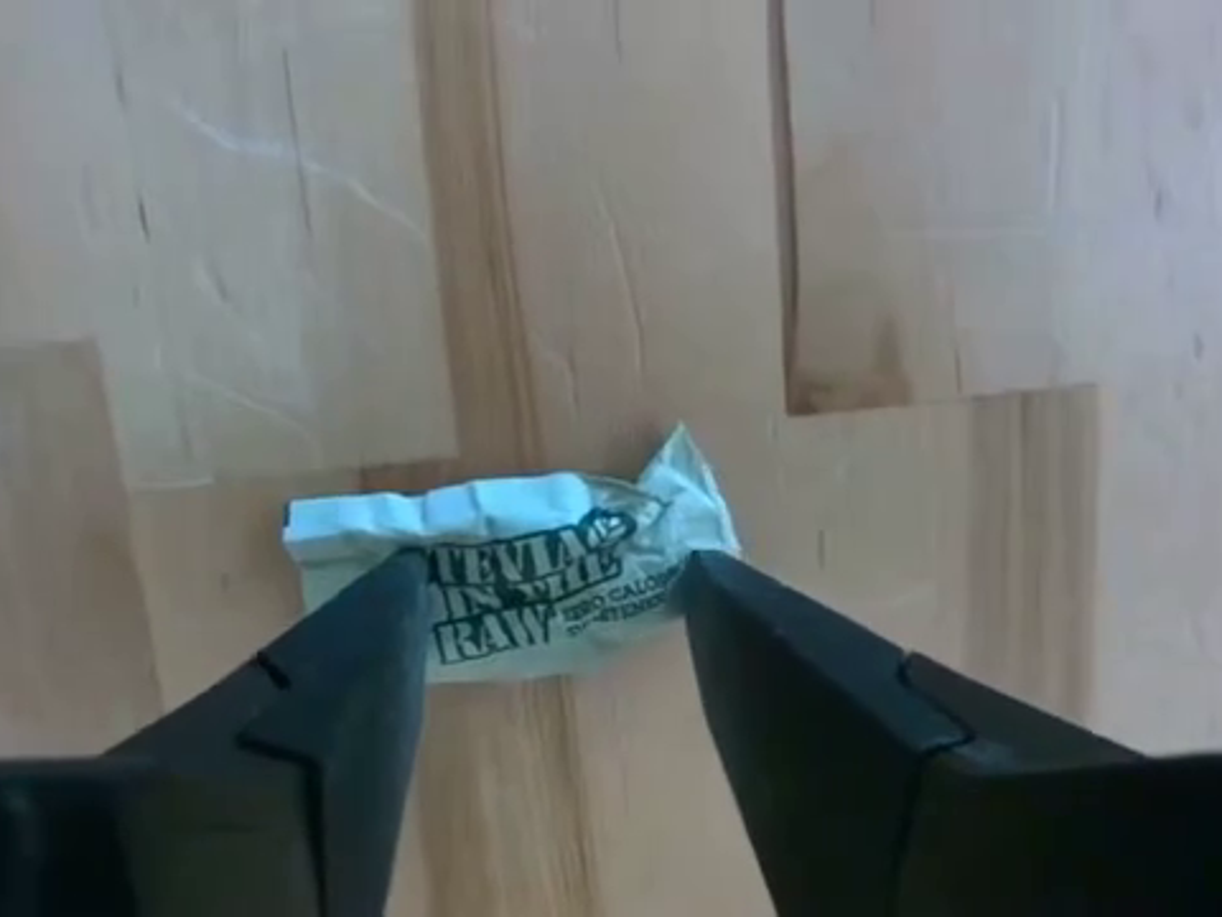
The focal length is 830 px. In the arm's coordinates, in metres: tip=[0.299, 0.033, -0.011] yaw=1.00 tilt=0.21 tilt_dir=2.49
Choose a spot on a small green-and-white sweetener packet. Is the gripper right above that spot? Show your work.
Small green-and-white sweetener packet: pixel (561, 546)
Where the gripper would land: (576, 597)
Offset right in the image ≈ -0.003 m
Offset up in the image ≈ 0.010 m
Image right, in the arm's axes = (cos(yaw), sin(yaw)) = (cos(1.00), sin(1.00)) = (0.540, 0.841)
Image up, in the arm's axes = (-sin(yaw), cos(yaw)) = (-0.841, 0.540)
Move = offset right × image right + offset up × image up = -0.003 × (0.540, 0.841) + 0.010 × (-0.841, 0.540) = (-0.010, 0.003) m
Goal = tip + move = (0.299, 0.033) + (-0.010, 0.003) = (0.289, 0.036) m
Distance to move = √((-0.010)² + 0.003²) = 0.010 m
Lined up (within 0.02 m)? 0.010 < 0.02, so yes
